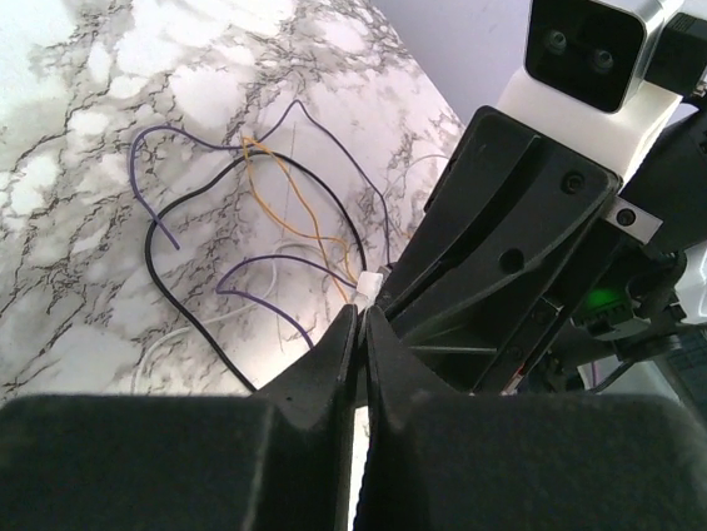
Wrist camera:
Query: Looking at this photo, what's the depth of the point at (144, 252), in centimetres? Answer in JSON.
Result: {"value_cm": 23.3}
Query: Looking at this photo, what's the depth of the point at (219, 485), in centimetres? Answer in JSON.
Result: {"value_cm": 3.1}
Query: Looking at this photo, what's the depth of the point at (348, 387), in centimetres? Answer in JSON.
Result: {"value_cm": 9.2}
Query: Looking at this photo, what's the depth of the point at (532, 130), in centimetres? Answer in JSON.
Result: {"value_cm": 16.9}
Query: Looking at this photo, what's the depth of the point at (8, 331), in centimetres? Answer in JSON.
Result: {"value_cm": 18.0}
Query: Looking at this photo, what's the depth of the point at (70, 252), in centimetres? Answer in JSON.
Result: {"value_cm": 20.8}
